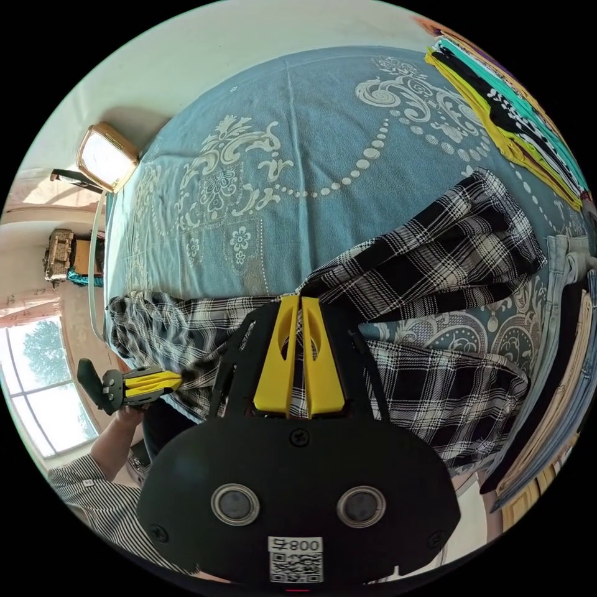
Operator: What's the camera's distance to the spot at pixel (341,295)? (in inches) No need to be exact.
Robot: Looks like 7 in.
Operator: What's the depth to the spot at pixel (403,175)? (in inches) No need to be exact.
Robot: Estimated at 6 in.
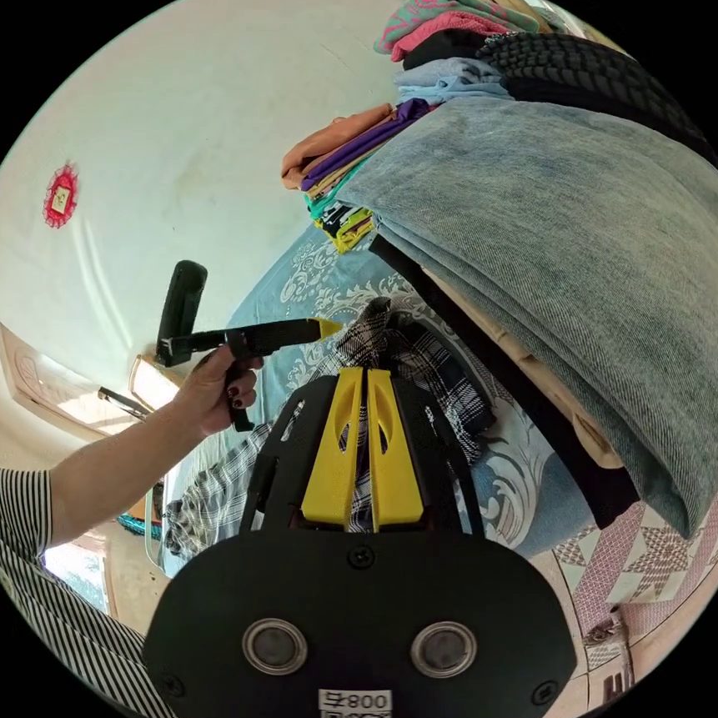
Operator: What's the camera's distance to the spot at pixel (409,502)? (in inches) No need to be exact.
Robot: Looks like 2 in.
Operator: What's the depth to the spot at pixel (222,494)? (in inches) No need to be exact.
Robot: Estimated at 17 in.
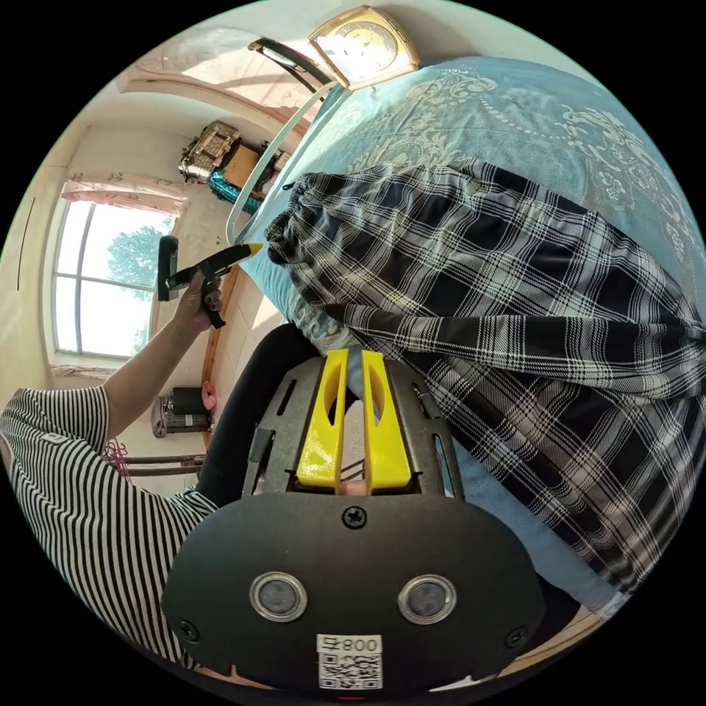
Operator: What's the camera's distance to the spot at pixel (245,348)? (in inches) No need to be exact.
Robot: Looks like 84 in.
Operator: What's the depth to the spot at pixel (207,236)? (in inches) No need to be exact.
Robot: Estimated at 84 in.
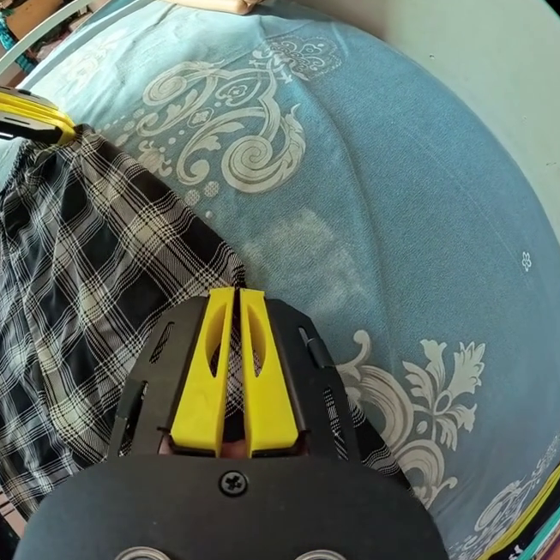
Operator: What's the camera's distance to the spot at pixel (370,430)? (in inches) No need to be exact.
Robot: Looks like 7 in.
Operator: What's the depth to the spot at pixel (437,333)? (in inches) No need to be exact.
Robot: Estimated at 7 in.
